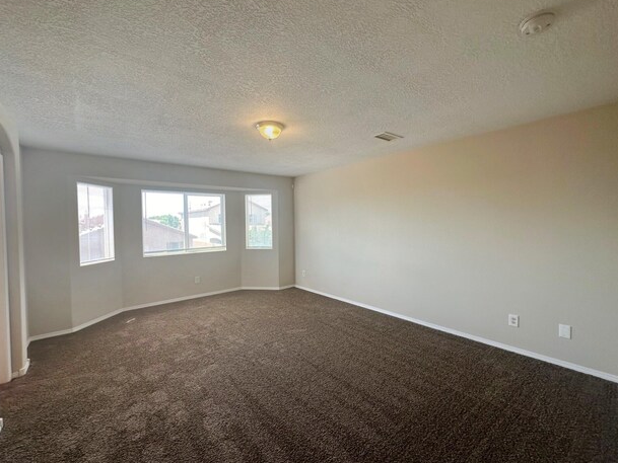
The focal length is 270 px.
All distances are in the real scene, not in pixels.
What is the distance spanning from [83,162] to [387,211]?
4441mm

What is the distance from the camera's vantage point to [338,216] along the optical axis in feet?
16.2

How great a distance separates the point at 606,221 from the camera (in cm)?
240

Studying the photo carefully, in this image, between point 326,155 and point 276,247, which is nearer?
point 326,155

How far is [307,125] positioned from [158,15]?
5.44 feet

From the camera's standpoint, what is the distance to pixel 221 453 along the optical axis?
1.69 m

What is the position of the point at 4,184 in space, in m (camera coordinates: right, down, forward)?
(-2.81, -0.43, 2.47)

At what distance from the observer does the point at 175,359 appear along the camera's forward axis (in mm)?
2859

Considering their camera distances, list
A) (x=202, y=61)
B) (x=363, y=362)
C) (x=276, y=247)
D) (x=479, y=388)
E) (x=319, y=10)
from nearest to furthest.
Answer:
(x=319, y=10) → (x=202, y=61) → (x=479, y=388) → (x=363, y=362) → (x=276, y=247)

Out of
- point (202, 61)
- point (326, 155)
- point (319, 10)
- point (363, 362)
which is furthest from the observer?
point (326, 155)

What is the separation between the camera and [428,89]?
6.75 feet

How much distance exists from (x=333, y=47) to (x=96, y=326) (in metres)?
4.51

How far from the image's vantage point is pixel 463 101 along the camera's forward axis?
2.27m

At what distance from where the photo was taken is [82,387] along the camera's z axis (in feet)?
7.81

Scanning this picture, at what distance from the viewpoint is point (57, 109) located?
232cm

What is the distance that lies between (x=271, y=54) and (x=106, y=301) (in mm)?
4373

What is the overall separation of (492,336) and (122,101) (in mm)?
4407

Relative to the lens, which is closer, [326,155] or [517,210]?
[517,210]

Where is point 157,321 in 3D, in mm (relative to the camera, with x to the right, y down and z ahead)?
(-2194, 1309, 3912)

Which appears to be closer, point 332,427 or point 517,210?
point 332,427

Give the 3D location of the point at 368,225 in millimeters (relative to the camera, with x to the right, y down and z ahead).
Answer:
(991, -104, 4430)

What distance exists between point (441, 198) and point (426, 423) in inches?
101

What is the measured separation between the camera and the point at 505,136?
2934 mm
